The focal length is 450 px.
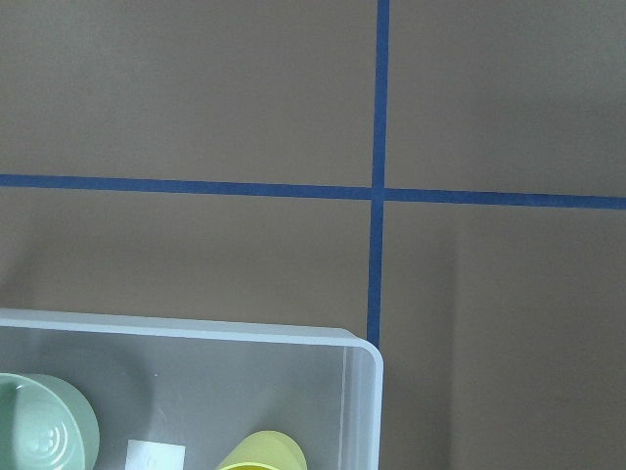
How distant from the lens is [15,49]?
0.38 m

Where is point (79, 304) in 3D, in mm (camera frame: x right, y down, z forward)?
(-186, 53, 361)

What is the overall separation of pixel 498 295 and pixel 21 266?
1.241 feet

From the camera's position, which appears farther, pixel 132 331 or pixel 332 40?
pixel 332 40

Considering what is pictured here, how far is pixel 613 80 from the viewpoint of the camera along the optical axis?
0.36 metres

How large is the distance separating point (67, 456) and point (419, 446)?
0.893 ft

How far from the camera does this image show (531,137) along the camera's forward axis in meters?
0.36

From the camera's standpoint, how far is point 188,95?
0.37 meters

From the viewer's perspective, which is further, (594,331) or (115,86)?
(115,86)

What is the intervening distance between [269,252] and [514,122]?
8.60 inches

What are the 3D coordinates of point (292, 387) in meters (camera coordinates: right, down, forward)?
(-0.016, 0.115, 0.350)

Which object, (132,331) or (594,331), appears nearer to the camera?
(132,331)

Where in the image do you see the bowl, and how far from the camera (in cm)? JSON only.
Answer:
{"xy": [39, 432], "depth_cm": 35.4}

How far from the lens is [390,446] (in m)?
0.35

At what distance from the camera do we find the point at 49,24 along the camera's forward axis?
0.38 meters

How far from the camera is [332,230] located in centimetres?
35.8

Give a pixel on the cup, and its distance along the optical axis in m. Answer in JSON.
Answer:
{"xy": [261, 452], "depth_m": 0.286}

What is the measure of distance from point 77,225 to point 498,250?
1.093 feet

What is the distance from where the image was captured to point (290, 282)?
35.7 centimetres
